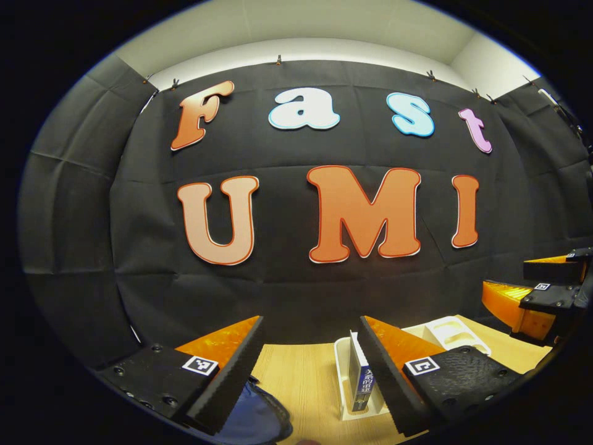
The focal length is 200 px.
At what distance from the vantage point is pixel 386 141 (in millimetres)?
566

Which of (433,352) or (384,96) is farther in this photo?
(384,96)

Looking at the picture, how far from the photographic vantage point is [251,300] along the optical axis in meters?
0.618

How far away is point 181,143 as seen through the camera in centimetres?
61.1

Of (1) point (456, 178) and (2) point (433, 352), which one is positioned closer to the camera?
(2) point (433, 352)

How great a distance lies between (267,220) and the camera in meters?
0.596

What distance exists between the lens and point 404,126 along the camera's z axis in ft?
1.835

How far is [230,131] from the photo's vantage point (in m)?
0.601

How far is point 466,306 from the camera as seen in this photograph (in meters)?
0.561

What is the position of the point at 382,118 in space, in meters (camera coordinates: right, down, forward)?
(0.296, -0.422, 0.565)

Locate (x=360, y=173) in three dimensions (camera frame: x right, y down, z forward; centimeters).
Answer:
(19.6, -17.2, 57.2)

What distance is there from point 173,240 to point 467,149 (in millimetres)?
1256

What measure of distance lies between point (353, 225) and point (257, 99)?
0.624 meters

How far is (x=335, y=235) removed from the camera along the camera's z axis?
578 millimetres

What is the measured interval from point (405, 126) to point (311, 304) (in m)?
0.790

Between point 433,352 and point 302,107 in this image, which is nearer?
point 433,352

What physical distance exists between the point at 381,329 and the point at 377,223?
50.8cm

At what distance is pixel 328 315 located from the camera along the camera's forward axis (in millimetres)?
604

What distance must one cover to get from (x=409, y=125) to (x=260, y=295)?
0.872 m

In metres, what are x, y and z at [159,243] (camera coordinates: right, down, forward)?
(-0.513, 0.084, 0.606)

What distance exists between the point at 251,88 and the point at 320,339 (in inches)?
44.46
